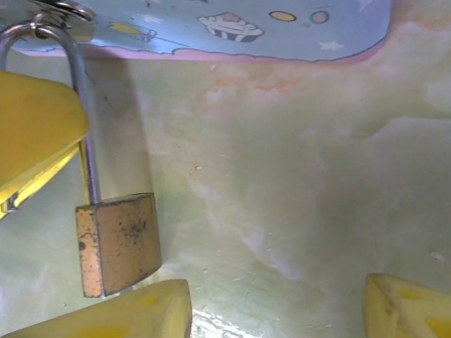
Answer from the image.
Measured at the fingertips, my distance to the padlock is 58 mm.
